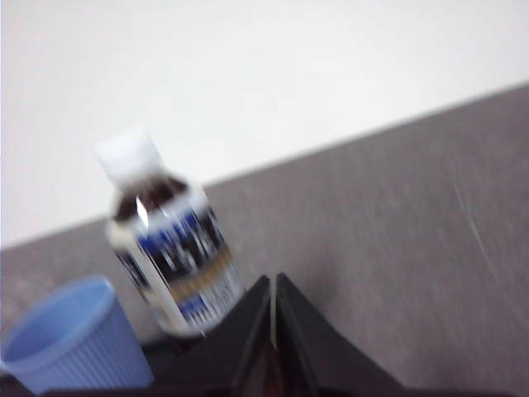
How far is the fingertip position from the bottle?
100 millimetres
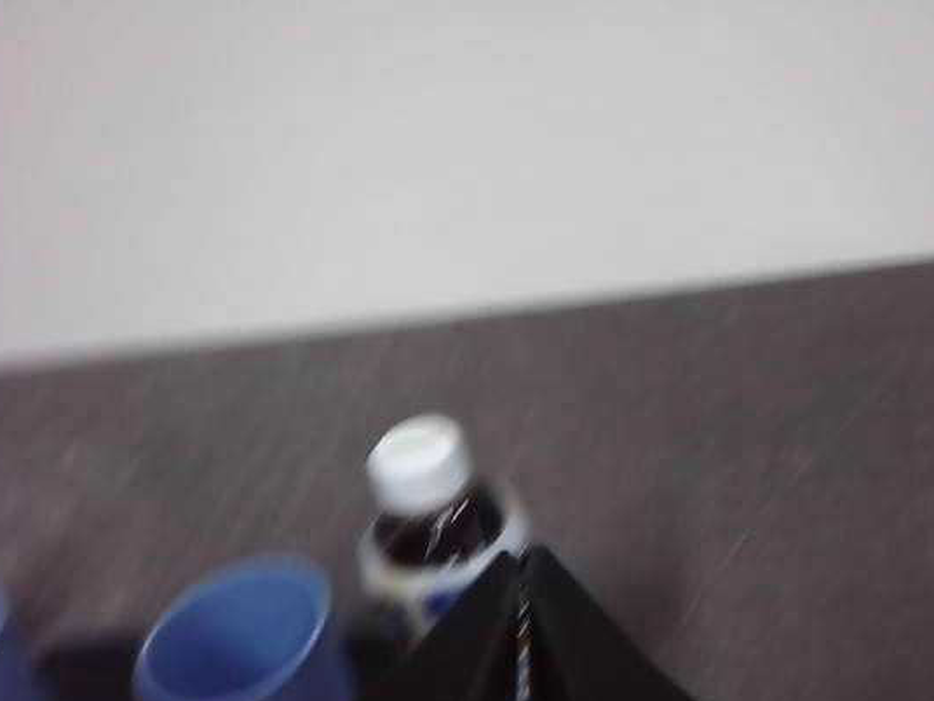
How far is the fingertip position from the bottle?
145 millimetres
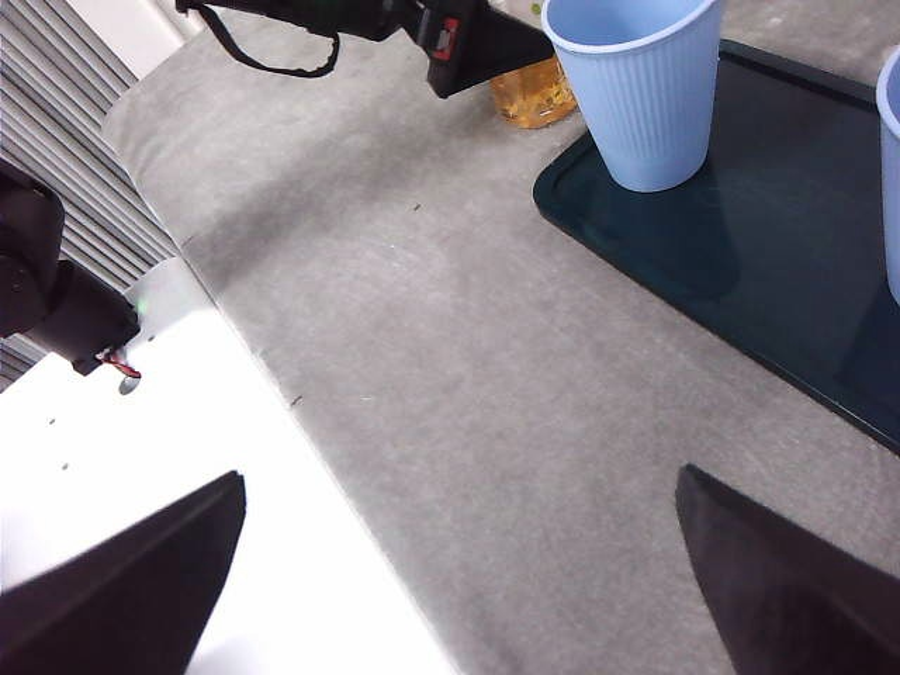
How far is the fingertip position from the bottle?
352 millimetres
